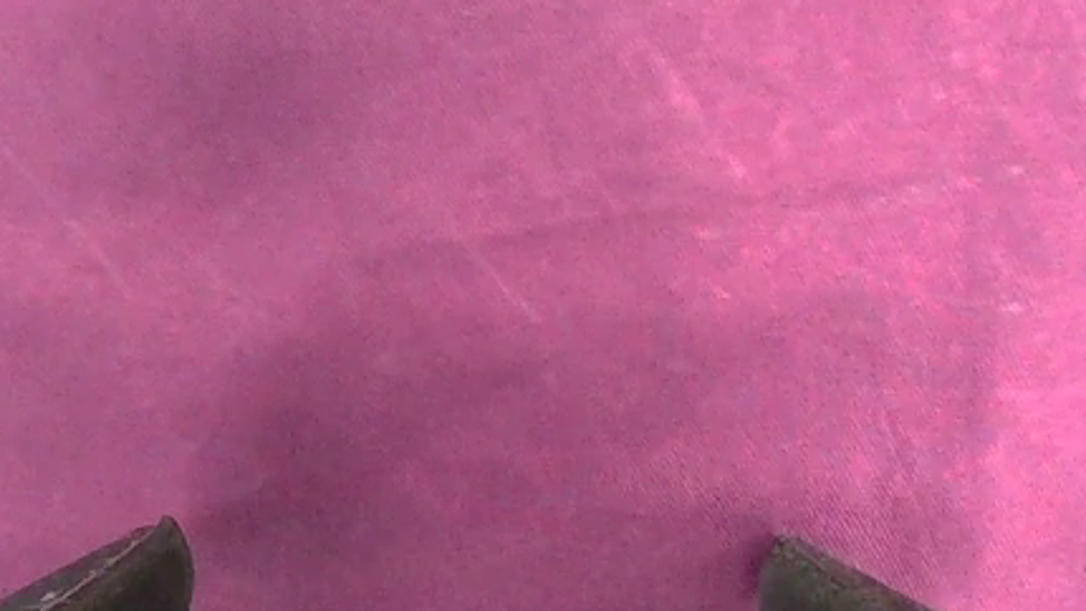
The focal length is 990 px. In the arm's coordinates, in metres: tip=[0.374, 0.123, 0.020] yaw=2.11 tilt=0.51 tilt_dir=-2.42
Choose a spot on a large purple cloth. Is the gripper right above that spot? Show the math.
Large purple cloth: pixel (516, 218)
Spot straight below the gripper: (472, 539)
Offset right in the image ≈ 0.006 m
Offset up in the image ≈ 0.050 m
Image right, in the arm's axes = (cos(yaw), sin(yaw)) = (cos(2.11), sin(2.11)) = (-0.513, 0.858)
Image up, in the arm's axes = (-sin(yaw), cos(yaw)) = (-0.858, -0.513)
Move = offset right × image right + offset up × image up = 0.006 × (-0.513, 0.858) + 0.050 × (-0.858, -0.513) = (-0.046, -0.021) m
Goal = tip + move = (0.374, 0.123) + (-0.046, -0.021) = (0.328, 0.102) m
Length of the move = √((-0.046)² + (-0.021)²) = 0.051 m
Lined up (within 0.02 m)? 0.051 ≥ 0.02, so no
